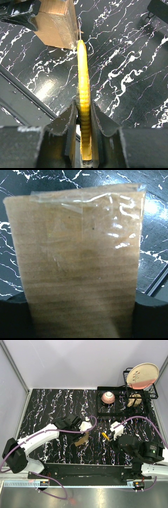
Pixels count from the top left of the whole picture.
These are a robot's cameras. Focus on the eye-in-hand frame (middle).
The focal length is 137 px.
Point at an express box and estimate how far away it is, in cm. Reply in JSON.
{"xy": [80, 258], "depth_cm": 6.7}
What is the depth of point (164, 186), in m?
0.205
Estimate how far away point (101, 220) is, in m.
0.061
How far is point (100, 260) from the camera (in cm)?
6.7
